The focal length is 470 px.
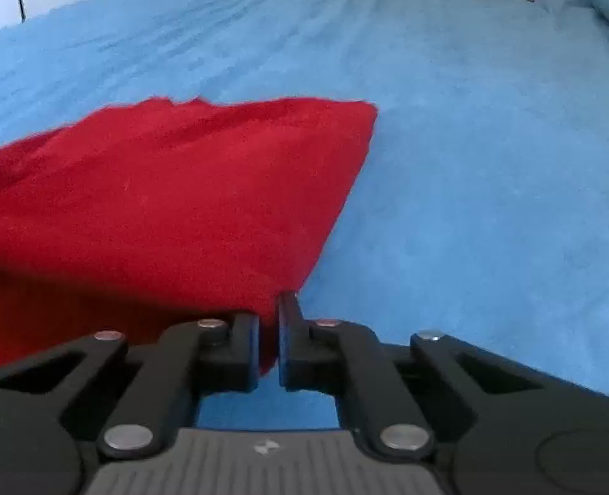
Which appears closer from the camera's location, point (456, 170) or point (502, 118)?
point (456, 170)

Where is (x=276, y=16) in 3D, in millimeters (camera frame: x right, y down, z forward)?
(-39, -354, 658)

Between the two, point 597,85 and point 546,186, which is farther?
point 597,85

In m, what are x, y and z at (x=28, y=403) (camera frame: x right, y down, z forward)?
(-0.042, 0.025, 0.061)

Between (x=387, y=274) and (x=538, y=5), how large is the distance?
0.89m

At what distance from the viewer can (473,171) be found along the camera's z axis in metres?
0.29

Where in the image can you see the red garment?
[146,206]

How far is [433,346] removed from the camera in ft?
0.30

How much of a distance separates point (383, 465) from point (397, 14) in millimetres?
746

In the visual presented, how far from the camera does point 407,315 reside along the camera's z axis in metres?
0.19

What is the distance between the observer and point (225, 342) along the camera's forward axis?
0.10 m

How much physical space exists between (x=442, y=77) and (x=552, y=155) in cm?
16.7

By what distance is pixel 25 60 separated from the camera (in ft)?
1.66

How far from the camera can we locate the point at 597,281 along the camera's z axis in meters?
0.20

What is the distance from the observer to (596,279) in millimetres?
205

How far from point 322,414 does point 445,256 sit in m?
0.11

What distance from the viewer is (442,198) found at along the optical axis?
26.3 cm

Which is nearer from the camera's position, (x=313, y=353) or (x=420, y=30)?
(x=313, y=353)
